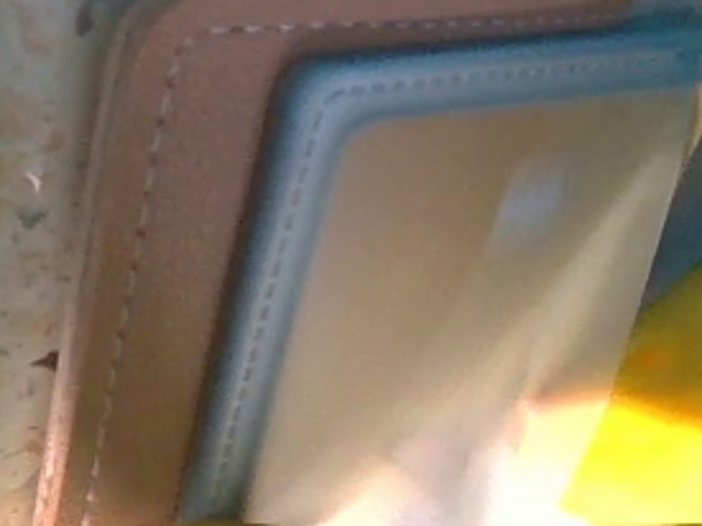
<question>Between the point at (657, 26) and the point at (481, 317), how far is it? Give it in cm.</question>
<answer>3.5 cm</answer>
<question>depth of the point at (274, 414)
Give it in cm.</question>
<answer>8.7 cm</answer>
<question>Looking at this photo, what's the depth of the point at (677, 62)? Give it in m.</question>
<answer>0.107 m</answer>
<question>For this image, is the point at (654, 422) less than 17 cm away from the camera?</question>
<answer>Yep</answer>
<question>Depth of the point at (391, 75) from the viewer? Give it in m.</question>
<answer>0.077 m</answer>
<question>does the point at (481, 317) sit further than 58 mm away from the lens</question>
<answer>Yep</answer>
